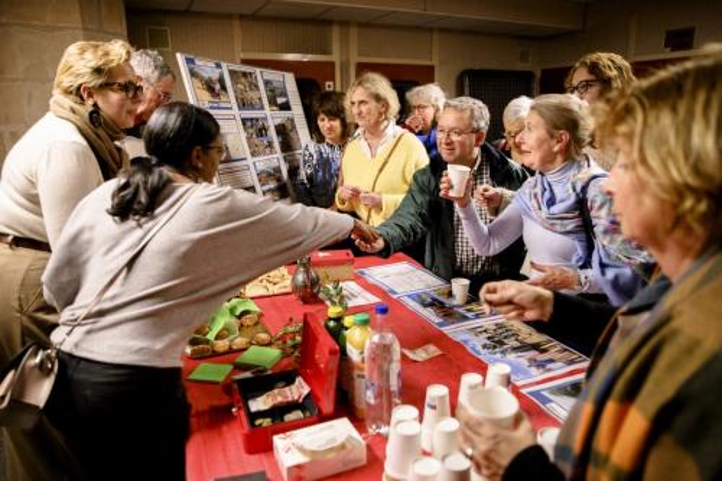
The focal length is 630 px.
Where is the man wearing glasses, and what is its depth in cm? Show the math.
Location: (442, 213)
Edge pixels: (439, 276), (474, 98)
Apparent size = √((474 − 439)² + (276 − 98)²) = 181 px
Physical size ≈ 70.7 cm
Depth = focal length × physical size / apparent size = 630 × 70.7 / 181 = 246.1 cm
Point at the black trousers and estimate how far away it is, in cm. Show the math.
Location: (122, 419)
Edge pixels: (54, 386), (184, 451)
Apparent size = √((184 − 54)² + (451 − 386)²) = 145 px
Physical size ≈ 35.3 cm
Depth = focal length × physical size / apparent size = 630 × 35.3 / 145 = 153.4 cm
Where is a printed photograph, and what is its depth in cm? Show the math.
Location: (519, 350)
Edge pixels: (449, 331), (585, 364)
Apparent size = √((585 − 449)² + (364 − 331)²) = 140 px
Physical size ≈ 39.1 cm
Depth = focal length × physical size / apparent size = 630 × 39.1 / 140 = 175.9 cm
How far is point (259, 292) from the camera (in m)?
2.23
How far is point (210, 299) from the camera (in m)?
1.52
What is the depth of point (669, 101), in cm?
94.2
